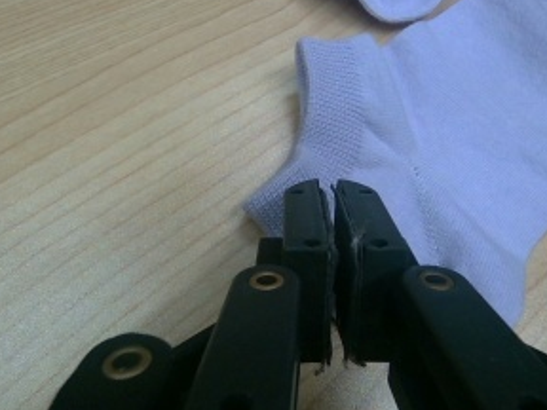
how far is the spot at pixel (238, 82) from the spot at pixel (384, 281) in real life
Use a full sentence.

The Euclidean distance from the spot at pixel (384, 281) to the spot at pixel (238, 82) measures 89 mm.

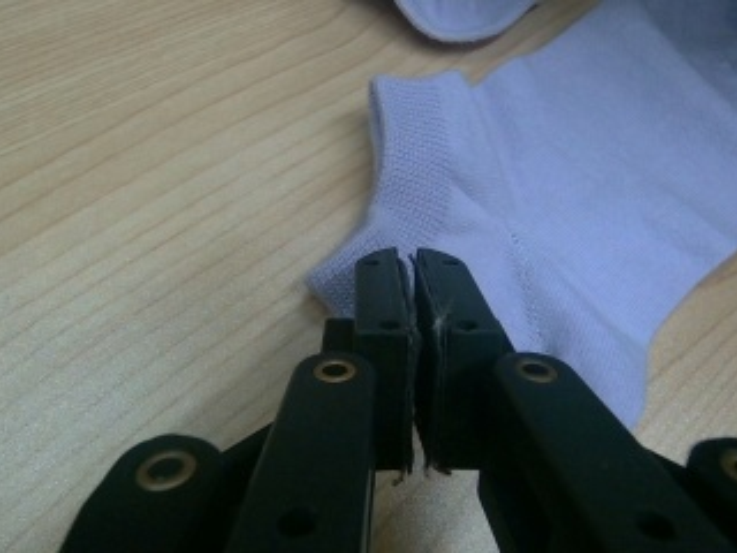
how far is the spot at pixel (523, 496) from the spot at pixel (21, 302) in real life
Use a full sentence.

The Euclidean distance from the spot at pixel (21, 302) to the spot at pixel (523, 496) measures 105 mm.

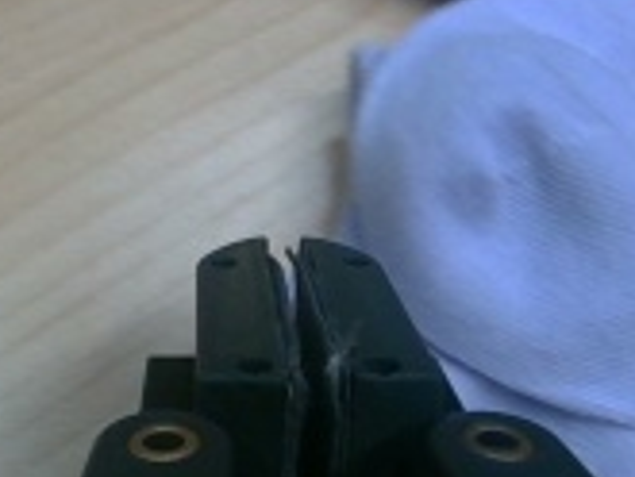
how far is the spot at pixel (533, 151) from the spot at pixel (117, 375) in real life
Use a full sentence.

The Euclidean distance from the spot at pixel (117, 375) to the spot at pixel (533, 151) measures 75 mm.

